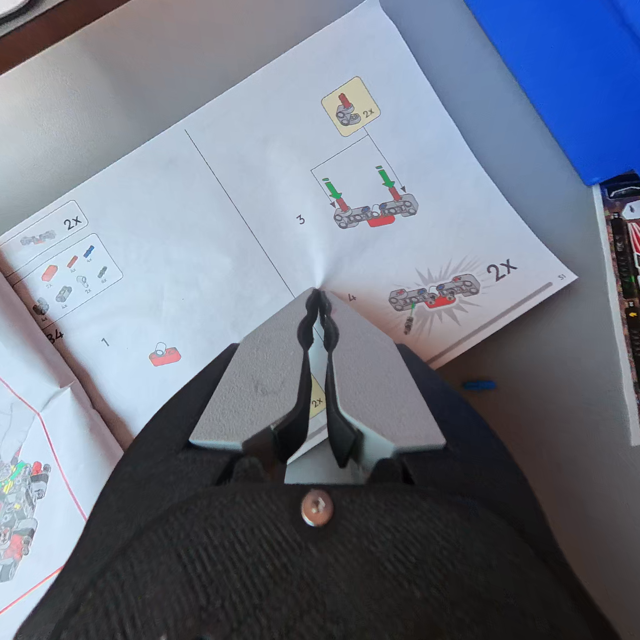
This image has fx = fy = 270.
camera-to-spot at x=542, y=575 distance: 0.044 meters
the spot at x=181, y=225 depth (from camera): 0.151 meters
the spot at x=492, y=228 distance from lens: 0.156 meters
